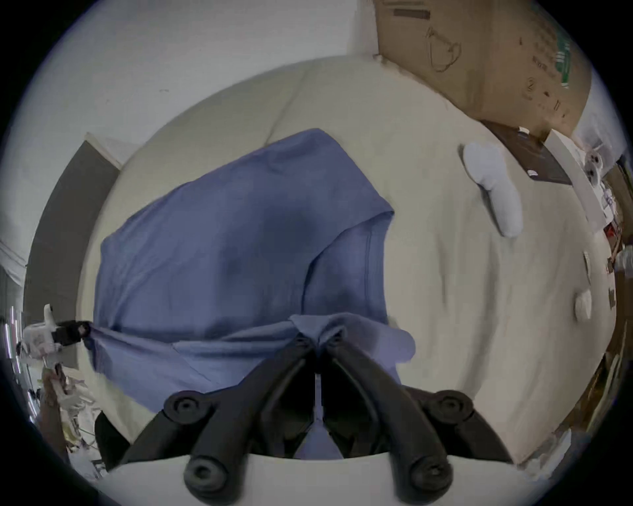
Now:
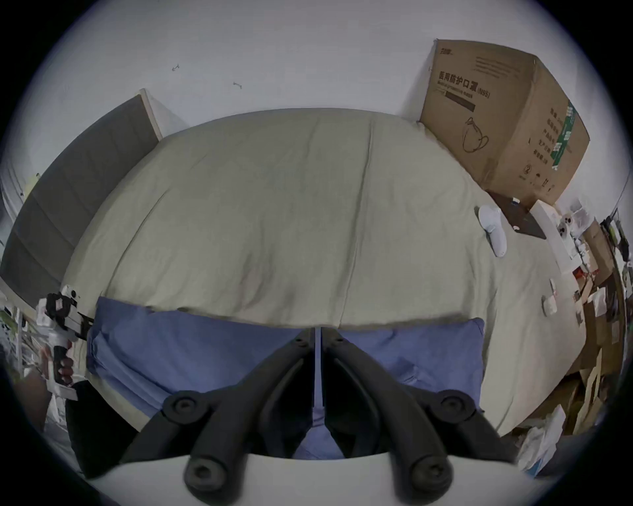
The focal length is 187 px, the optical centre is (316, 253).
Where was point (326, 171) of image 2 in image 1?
[220, 162]
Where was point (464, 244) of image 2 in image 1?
[432, 223]
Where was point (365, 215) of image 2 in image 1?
[246, 217]
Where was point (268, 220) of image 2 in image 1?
[160, 254]
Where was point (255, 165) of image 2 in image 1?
[164, 181]
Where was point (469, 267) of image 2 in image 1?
[440, 274]
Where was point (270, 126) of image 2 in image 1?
[194, 121]
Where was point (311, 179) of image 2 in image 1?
[202, 180]
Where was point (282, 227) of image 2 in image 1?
[168, 260]
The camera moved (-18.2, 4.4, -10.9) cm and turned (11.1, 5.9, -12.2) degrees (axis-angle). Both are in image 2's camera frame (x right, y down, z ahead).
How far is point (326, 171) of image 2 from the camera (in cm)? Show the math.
Same point in image 1: (220, 162)
Lens distortion: too large to triangulate
Depth ≈ 38.8 cm
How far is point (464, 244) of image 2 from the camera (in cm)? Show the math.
Same point in image 1: (432, 223)
Lens distortion: too large to triangulate
Depth ≈ 28.4 cm
